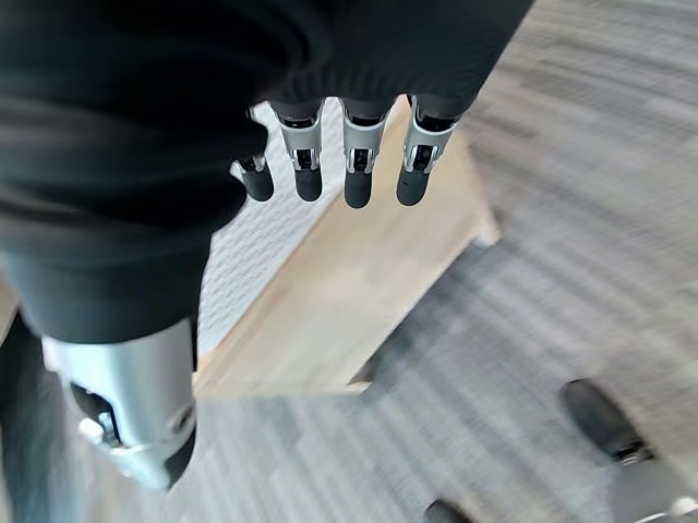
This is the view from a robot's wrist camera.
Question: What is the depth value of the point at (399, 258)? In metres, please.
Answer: The camera is 0.500 metres from the point at (399, 258).

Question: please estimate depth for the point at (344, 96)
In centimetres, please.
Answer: It's 8.5 centimetres away.

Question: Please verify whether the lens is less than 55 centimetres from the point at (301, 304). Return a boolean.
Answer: true

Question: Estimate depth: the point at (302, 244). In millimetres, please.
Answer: 361 millimetres or so.

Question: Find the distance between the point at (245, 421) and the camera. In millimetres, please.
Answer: Around 873 millimetres.

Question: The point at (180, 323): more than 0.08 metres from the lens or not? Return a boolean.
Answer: false

